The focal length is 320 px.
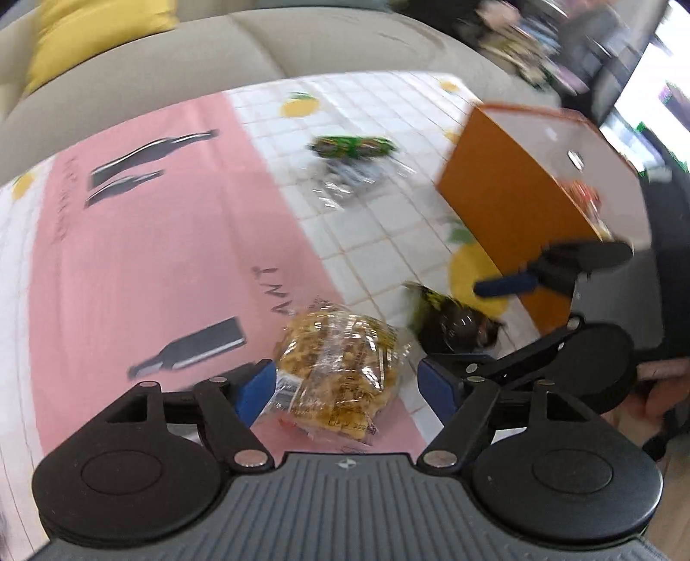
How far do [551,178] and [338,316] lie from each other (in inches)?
7.97

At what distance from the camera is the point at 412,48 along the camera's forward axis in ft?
2.015

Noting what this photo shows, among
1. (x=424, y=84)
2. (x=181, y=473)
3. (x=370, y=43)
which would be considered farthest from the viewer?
(x=370, y=43)

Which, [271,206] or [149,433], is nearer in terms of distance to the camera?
[149,433]

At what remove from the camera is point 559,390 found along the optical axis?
8.1 centimetres

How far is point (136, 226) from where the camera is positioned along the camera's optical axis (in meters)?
0.262

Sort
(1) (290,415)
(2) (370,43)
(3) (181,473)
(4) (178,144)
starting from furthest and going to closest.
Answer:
(2) (370,43), (4) (178,144), (1) (290,415), (3) (181,473)

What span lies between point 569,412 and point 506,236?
9.64 inches

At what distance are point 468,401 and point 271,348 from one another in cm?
17.2

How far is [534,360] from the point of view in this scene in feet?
0.457

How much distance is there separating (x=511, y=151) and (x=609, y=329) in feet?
0.607

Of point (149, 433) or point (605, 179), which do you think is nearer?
point (149, 433)

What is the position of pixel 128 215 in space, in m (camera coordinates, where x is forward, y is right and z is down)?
(0.267, -0.222, -0.074)

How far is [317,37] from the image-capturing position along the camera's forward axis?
563 millimetres

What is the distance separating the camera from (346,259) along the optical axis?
0.918 feet

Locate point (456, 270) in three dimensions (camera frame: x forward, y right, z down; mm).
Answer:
(294, 105, -16)

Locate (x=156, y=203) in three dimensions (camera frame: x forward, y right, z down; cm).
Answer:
(27.9, -19.4, -8.7)

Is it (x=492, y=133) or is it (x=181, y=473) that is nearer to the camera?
(x=181, y=473)

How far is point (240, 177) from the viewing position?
31.2 centimetres

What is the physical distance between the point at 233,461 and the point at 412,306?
0.224 m

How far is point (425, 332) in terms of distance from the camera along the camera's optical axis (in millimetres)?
242

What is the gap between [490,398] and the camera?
8.5 cm

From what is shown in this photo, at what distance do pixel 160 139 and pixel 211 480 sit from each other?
1.376 ft
